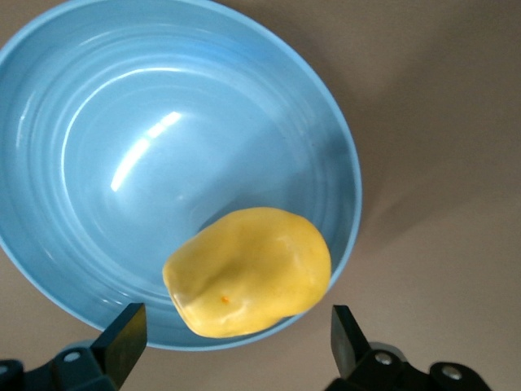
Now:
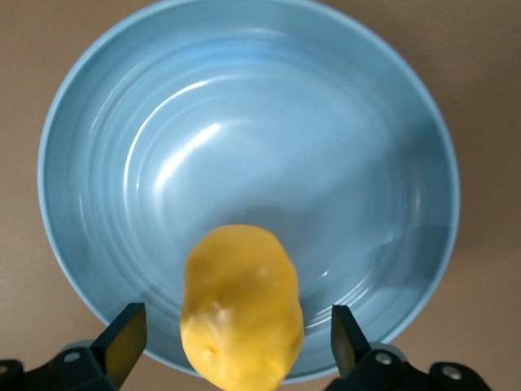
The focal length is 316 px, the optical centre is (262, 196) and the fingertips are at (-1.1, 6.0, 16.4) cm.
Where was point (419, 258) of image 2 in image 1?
[340, 215]
